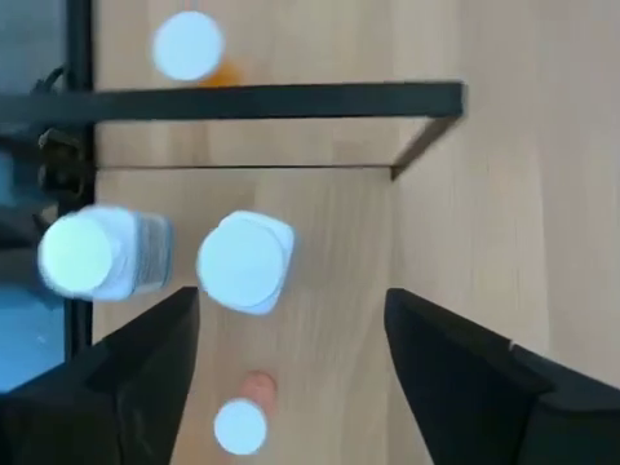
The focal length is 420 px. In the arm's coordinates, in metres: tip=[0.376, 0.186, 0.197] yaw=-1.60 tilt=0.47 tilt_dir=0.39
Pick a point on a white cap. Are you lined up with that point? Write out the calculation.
White cap: pixel (189, 43)
Spot straight below the gripper: (328, 276)
Gap right in the image ~ -0.084 m
Gap up in the image ~ 0.145 m
Image right, in the arm's axes = (cos(yaw), sin(yaw)) = (cos(-1.60), sin(-1.60)) = (-0.029, -1.000)
Image up, in the arm's axes = (-sin(yaw), cos(yaw)) = (1.000, -0.029)
Move = gap right * image right + gap up * image up = -0.084 * (-0.029, -1.000) + 0.145 * (1.000, -0.029) = (0.147, 0.080) m
Goal = tip + move = (0.376, 0.186) + (0.147, 0.080) = (0.523, 0.266) m
Length of the move = sqrt(0.147**2 + 0.080**2) = 0.167 m
Lined up (within 0.02 m)? 0.167 >= 0.02, so no
